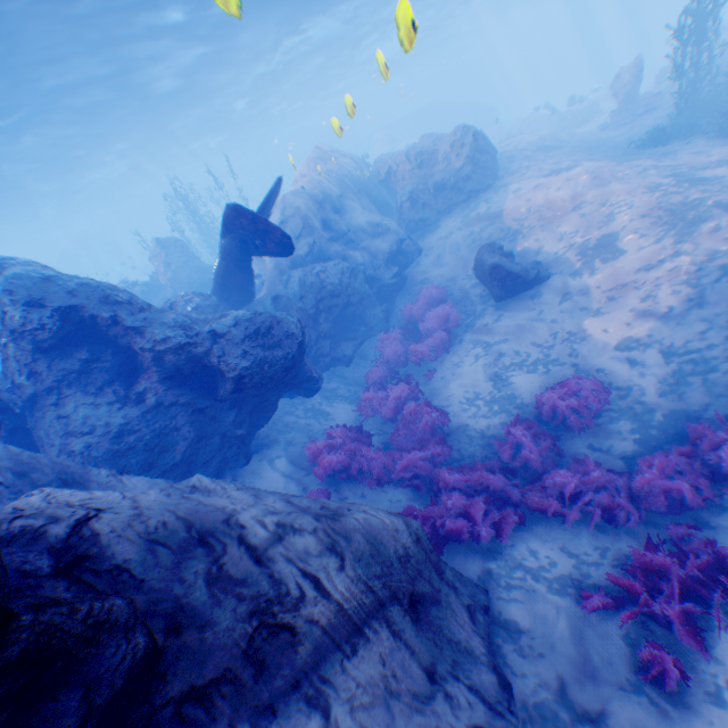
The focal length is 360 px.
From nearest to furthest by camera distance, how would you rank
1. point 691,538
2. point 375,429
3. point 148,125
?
point 691,538 → point 375,429 → point 148,125

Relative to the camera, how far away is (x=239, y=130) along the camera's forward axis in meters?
45.4

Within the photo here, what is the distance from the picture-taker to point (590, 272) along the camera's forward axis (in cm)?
973

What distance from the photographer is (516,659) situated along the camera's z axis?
13.8 feet

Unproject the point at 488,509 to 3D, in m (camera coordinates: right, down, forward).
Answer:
(2.19, 2.55, 6.39)

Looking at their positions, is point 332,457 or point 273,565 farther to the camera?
point 332,457

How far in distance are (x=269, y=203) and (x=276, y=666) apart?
10827 mm

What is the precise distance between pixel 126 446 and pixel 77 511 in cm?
499

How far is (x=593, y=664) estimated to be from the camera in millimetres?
4113

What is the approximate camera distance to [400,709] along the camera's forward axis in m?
3.25

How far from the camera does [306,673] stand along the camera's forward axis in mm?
3086

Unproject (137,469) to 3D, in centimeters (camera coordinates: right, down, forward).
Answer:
(-458, 213, 735)

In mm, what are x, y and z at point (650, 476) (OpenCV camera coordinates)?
(4574, 1792, 5820)

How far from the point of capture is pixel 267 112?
42875 millimetres

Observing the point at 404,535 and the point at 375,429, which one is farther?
the point at 375,429

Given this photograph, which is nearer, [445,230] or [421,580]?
[421,580]

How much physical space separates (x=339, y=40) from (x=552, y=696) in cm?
4041

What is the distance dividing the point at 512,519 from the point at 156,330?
7635mm

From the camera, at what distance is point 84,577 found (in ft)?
8.68

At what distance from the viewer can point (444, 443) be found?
27.6ft

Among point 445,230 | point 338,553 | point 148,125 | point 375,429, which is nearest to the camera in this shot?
point 338,553

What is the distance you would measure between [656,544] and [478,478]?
272cm

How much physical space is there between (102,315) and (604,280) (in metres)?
11.7
